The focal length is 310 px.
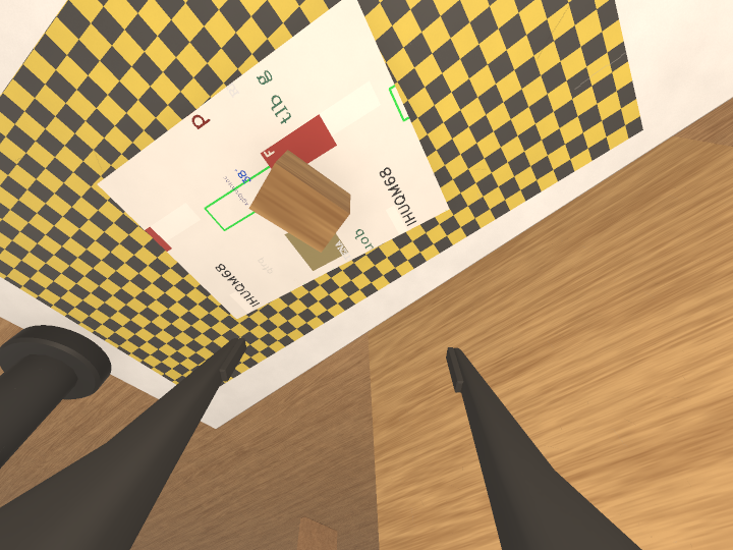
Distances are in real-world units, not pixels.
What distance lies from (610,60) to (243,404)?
0.467 metres

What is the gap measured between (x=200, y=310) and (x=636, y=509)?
537 mm

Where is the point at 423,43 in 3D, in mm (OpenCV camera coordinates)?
(36, -147, 200)

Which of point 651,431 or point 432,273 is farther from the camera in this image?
point 651,431

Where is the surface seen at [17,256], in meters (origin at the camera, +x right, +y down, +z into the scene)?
(-0.298, -0.016, 0.268)

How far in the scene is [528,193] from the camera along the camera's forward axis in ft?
0.832

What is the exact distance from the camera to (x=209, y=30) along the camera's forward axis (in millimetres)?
193

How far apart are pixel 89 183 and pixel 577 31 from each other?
14.07 inches

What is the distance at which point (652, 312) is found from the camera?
49.3 cm

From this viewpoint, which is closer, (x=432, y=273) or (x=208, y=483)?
(x=432, y=273)

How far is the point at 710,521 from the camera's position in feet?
1.072

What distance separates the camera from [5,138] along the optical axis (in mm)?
220

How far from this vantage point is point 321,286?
295mm

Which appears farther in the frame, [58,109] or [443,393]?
[443,393]

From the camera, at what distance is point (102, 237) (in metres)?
0.262

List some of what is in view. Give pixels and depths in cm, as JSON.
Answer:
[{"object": "block", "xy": [302, 202], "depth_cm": 19.9}, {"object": "book", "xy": [238, 142], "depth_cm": 21.8}]

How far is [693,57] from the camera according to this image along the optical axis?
0.209m

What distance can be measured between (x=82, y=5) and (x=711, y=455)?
68.8cm
